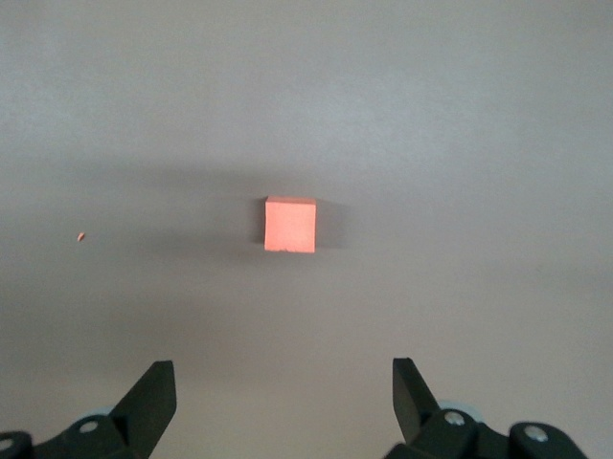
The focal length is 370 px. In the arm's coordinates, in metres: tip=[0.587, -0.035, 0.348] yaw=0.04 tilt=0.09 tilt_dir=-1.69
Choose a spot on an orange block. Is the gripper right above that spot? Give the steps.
Orange block: at (290, 215)
Spot straight below the gripper: (300, 229)
Offset right in the picture ≈ -0.012 m
Offset up in the picture ≈ 0.018 m
Picture right, in the arm's axes = (cos(yaw), sin(yaw)) = (cos(0.04), sin(0.04)) = (0.999, 0.040)
Picture up, in the arm's axes = (-sin(yaw), cos(yaw)) = (-0.040, 0.999)
Move = offset right · picture right + offset up · picture up = -0.012 · (0.999, 0.040) + 0.018 · (-0.040, 0.999) = (-0.013, 0.018) m
Goal = tip + move = (0.587, -0.035) + (-0.013, 0.018) = (0.574, -0.017) m
Distance to move = √((-0.013)² + 0.018²) = 0.022 m
Lined up (within 0.02 m)? 0.022 ≥ 0.02, so no
